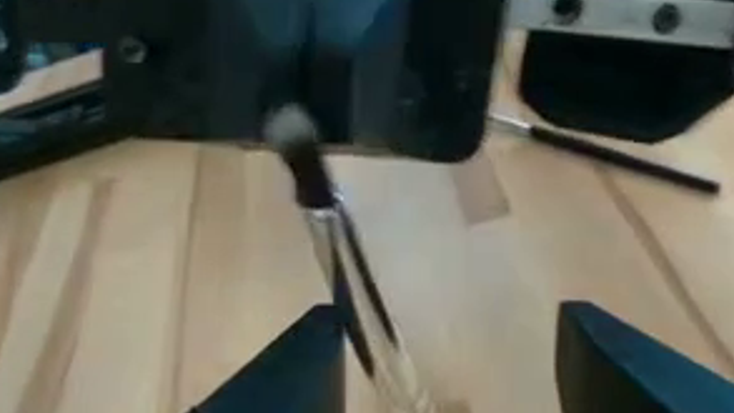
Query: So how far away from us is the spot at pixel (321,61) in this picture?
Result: 9 cm
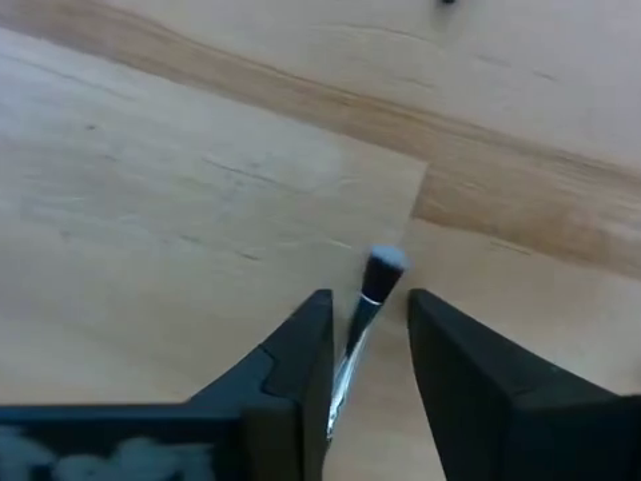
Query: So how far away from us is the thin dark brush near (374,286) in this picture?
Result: 11 cm
